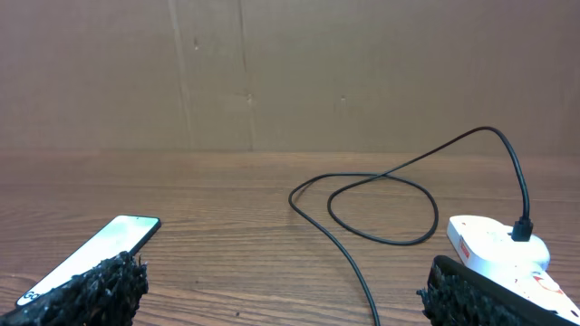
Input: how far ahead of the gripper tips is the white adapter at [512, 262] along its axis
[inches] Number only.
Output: 5
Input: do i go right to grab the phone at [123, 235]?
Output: Nope
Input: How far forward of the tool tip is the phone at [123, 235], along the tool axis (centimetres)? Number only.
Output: 24
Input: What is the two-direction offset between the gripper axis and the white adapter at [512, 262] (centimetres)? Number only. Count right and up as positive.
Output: 21, -12
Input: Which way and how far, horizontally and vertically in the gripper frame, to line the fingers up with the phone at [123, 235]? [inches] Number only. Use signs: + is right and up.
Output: -9, -7
